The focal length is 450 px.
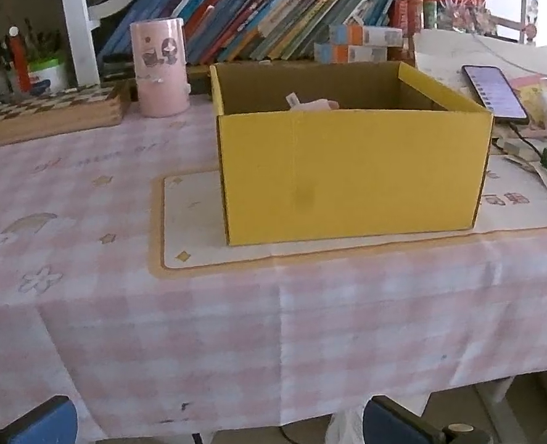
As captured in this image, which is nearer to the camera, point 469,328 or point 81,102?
point 469,328

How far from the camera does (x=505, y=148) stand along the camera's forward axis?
60.1 cm

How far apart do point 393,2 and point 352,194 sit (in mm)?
714

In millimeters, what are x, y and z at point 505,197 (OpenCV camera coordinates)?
(269, -37, 486)

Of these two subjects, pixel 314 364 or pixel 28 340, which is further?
pixel 314 364

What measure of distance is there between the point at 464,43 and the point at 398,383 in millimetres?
652

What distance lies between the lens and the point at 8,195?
0.51m

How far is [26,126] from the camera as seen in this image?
2.219 feet

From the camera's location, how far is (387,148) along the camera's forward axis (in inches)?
14.35

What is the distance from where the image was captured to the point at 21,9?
925 mm

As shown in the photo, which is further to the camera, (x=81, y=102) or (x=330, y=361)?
(x=81, y=102)

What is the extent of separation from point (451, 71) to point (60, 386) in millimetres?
758

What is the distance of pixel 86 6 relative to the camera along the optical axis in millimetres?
736

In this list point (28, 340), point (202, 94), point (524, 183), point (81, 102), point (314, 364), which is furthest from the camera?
point (202, 94)

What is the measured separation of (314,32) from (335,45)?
5.7 centimetres

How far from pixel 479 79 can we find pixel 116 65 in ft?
2.18

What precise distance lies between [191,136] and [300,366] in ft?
1.22

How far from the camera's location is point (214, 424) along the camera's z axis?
1.425 feet

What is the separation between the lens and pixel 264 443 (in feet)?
3.29

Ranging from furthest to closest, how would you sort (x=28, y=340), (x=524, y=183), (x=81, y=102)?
(x=81, y=102) → (x=524, y=183) → (x=28, y=340)

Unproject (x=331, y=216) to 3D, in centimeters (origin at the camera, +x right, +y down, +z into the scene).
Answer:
(4.9, -0.6, 39.0)

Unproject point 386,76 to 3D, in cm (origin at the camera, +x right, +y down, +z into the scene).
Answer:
(14.3, -18.2, 54.4)

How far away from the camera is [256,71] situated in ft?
1.70
